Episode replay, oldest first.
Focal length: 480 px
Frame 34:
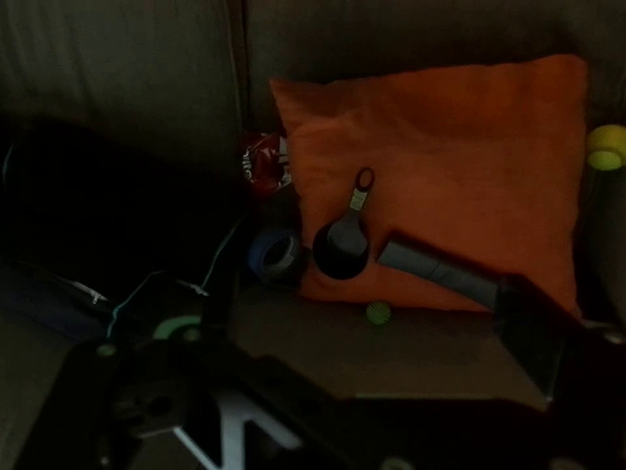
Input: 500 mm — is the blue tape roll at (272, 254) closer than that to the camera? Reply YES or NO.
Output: NO
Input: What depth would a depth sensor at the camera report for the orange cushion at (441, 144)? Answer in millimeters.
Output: 617 mm
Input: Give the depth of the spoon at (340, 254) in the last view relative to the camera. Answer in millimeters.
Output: 695 mm
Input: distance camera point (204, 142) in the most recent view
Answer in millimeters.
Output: 797 mm
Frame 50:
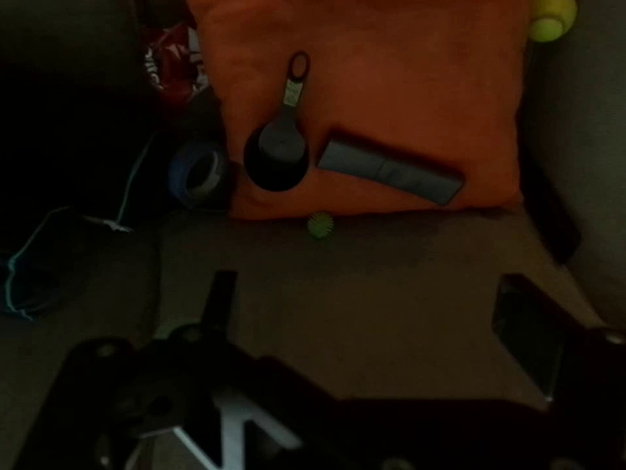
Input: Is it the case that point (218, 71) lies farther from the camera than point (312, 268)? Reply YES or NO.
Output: NO
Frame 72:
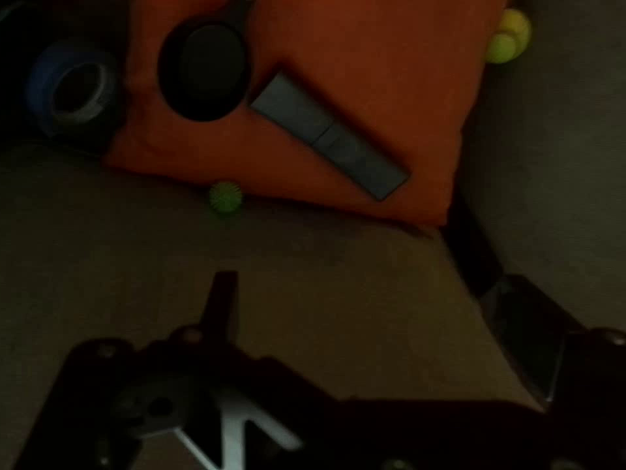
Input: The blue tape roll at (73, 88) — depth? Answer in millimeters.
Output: 529 mm
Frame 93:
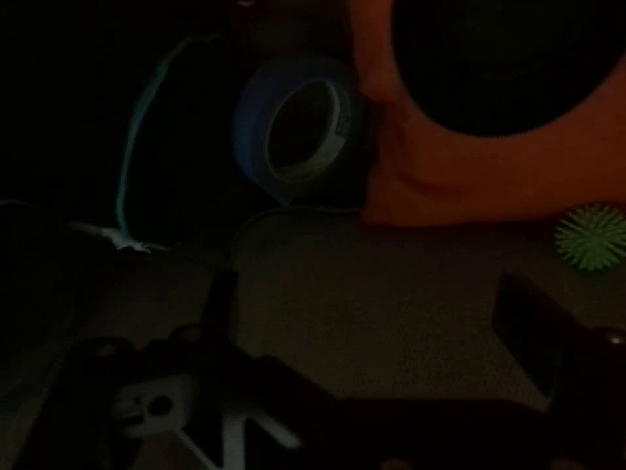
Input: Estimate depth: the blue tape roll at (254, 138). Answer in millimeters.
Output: 318 mm
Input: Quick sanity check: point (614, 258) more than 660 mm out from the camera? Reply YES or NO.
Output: NO
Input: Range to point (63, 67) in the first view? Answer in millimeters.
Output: 762 mm
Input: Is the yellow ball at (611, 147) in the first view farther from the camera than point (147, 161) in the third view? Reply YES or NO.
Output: YES
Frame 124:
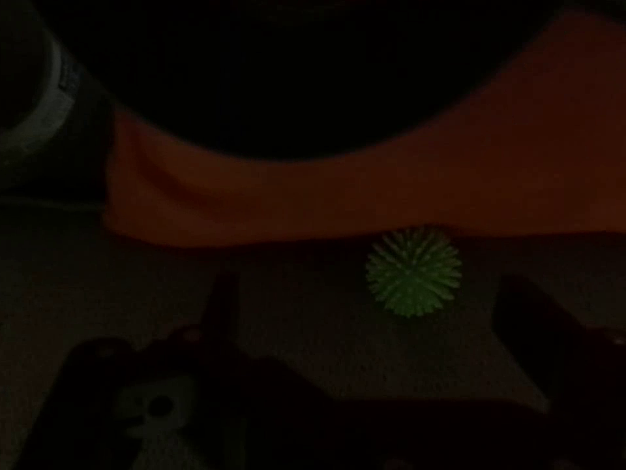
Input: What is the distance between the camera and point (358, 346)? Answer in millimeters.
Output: 196 mm
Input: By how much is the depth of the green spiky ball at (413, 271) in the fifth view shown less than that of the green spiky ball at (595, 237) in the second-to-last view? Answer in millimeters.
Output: 88 mm
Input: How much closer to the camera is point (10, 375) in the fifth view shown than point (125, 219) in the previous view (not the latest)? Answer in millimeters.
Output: 110 mm
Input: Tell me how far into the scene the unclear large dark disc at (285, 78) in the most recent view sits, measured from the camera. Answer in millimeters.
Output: 86 mm
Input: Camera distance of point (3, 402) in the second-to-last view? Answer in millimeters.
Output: 314 mm
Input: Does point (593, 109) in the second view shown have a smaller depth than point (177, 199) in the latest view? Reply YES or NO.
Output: NO
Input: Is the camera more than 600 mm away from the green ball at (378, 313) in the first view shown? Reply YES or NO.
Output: YES
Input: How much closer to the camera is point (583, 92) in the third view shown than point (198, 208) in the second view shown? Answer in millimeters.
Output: 201 mm
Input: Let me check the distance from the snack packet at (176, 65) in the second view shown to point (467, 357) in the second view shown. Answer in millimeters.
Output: 520 mm
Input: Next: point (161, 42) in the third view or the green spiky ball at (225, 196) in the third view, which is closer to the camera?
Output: point (161, 42) in the third view
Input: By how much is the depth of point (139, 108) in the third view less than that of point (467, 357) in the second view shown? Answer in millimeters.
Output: 90 mm
